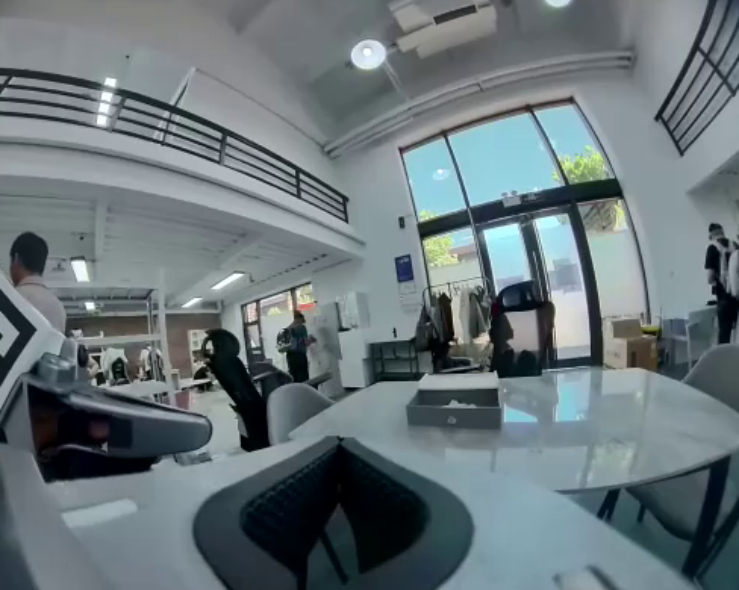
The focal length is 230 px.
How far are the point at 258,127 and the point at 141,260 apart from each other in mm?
2824

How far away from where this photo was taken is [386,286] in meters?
4.040

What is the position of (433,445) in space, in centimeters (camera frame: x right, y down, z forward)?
(14.9, 32.3, 43.1)

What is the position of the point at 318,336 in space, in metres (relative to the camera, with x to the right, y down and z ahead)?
(-0.941, 0.767, 4.128)

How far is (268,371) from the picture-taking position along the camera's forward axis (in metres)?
1.643

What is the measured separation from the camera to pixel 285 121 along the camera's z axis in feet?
11.786

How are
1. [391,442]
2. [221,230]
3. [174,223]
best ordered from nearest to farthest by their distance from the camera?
1. [391,442]
2. [174,223]
3. [221,230]

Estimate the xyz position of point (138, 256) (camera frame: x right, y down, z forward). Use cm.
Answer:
(-352.8, -74.3, 256.9)

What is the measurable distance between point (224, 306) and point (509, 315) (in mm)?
6578

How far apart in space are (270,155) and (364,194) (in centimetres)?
197.9

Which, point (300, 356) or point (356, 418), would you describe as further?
point (300, 356)

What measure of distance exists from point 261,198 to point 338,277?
232.8 centimetres

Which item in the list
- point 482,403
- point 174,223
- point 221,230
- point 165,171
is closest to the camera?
point 482,403

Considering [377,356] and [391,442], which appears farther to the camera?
[377,356]

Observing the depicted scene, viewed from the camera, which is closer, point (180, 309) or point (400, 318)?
point (400, 318)

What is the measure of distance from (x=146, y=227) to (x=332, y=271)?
3259 millimetres

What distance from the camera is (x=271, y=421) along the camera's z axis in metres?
0.753

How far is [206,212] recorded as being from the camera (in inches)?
78.41

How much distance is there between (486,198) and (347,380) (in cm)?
384.6

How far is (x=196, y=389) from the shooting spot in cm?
433.4

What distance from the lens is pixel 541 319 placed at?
114.4cm

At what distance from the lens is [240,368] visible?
94.0 cm

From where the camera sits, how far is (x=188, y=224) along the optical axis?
2.396 m
